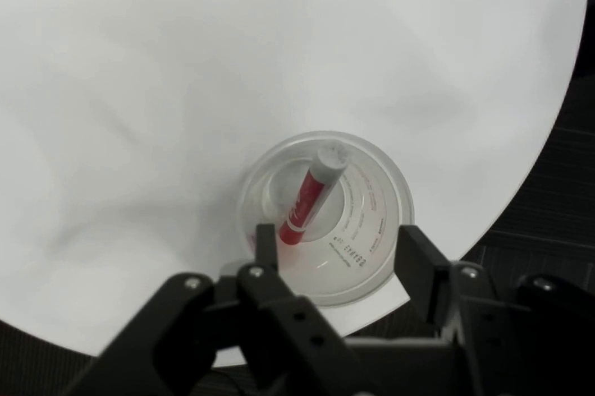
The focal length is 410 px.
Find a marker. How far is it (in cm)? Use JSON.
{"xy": [330, 161], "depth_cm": 21.0}
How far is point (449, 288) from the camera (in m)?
0.116
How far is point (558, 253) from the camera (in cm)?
106.6
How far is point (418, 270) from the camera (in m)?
0.144
